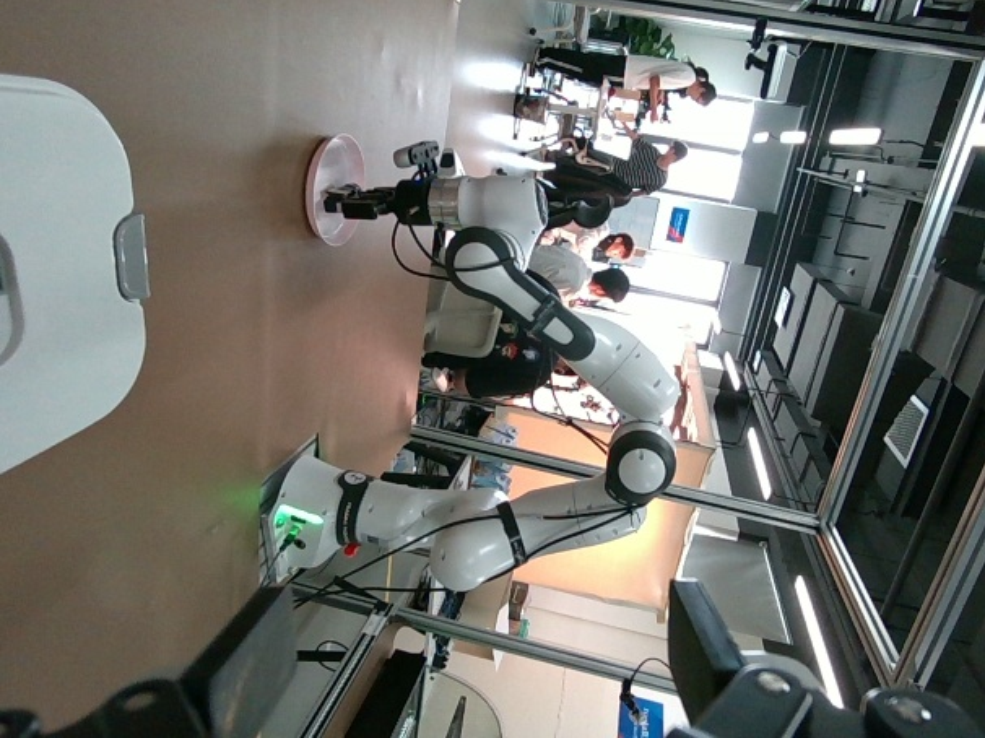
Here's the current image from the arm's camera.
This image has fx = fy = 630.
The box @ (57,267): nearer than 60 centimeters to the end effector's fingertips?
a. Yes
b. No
a
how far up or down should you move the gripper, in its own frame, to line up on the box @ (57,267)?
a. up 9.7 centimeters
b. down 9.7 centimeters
a
